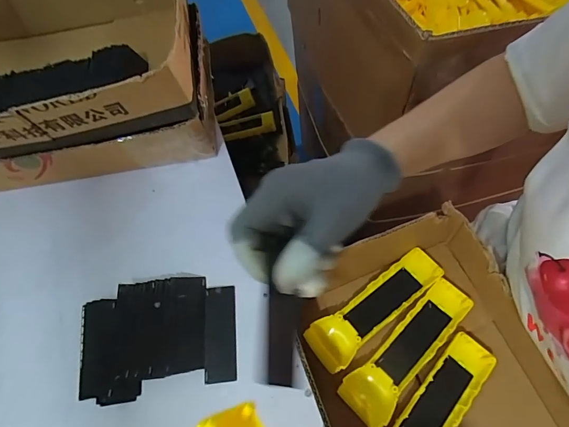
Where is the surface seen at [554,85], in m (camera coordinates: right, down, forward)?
(0.213, -0.101, 0.263)

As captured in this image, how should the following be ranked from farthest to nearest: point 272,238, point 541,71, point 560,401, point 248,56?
point 248,56
point 560,401
point 541,71
point 272,238

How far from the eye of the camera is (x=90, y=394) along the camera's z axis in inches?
13.25

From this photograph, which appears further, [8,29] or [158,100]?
[8,29]

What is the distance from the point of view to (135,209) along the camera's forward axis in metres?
0.443

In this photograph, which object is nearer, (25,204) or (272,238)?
(272,238)

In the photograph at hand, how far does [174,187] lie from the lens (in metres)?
0.454

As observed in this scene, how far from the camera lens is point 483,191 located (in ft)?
2.395

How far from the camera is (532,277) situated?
0.817 feet

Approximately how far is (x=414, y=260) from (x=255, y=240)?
9.32 inches

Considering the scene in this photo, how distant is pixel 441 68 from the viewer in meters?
0.389

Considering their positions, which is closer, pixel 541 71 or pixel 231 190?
pixel 541 71

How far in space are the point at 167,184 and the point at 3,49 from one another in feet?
0.976

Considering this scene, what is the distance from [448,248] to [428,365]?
139 millimetres

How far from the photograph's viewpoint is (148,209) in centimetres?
44.4

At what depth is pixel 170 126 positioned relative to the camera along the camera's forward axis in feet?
1.283

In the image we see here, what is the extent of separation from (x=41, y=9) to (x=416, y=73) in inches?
18.71

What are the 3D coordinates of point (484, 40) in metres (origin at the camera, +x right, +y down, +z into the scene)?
(0.215, -0.186, 0.363)

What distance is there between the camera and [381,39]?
1.373 ft

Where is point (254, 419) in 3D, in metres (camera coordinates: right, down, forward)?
(-0.019, 0.132, 0.225)

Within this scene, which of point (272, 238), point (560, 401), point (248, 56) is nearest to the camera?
point (272, 238)

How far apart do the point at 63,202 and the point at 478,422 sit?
52.5 centimetres

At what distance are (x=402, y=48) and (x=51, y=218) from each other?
465 mm
